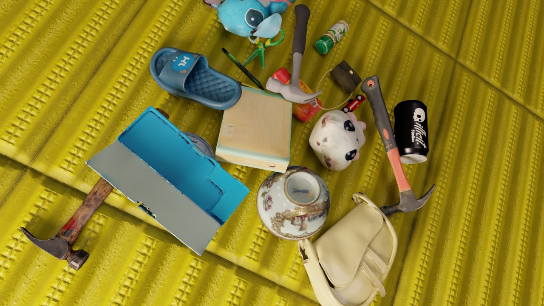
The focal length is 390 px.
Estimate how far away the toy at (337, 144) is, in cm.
89.6
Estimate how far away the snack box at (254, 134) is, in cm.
80.4
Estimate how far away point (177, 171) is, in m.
0.67
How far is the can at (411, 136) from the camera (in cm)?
97.7
